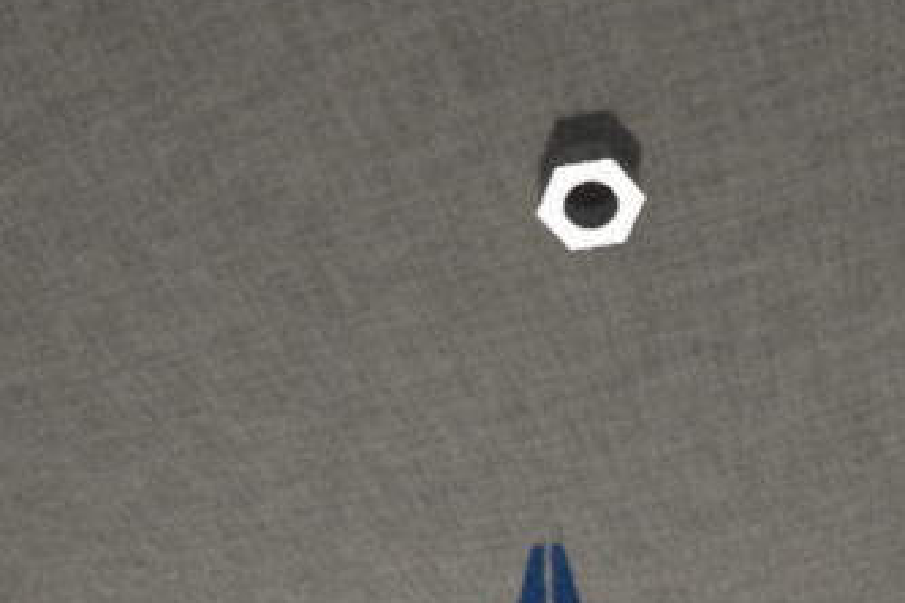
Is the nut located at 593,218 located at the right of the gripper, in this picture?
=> yep
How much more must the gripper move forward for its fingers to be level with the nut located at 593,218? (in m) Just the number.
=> 0.123
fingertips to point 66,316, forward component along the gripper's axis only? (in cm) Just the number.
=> 13.3
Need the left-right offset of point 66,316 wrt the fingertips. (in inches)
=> 6.9 left
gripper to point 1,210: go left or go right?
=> left
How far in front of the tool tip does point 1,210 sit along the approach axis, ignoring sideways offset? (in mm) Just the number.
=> 131
